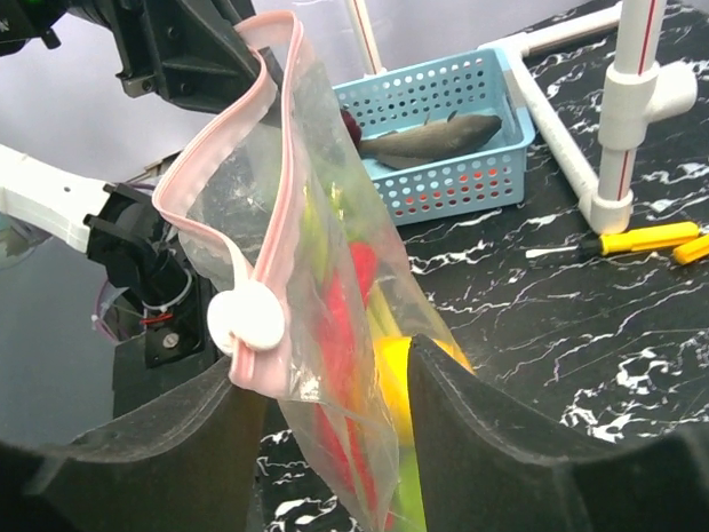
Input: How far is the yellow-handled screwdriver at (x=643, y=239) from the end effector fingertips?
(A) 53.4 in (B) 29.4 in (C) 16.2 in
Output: C
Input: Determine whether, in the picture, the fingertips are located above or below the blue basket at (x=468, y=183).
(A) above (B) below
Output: B
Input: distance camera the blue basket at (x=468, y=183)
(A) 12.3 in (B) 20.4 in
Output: B
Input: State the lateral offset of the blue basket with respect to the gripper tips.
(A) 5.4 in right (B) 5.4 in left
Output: A
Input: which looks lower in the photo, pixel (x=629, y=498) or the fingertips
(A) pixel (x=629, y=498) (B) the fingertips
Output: A
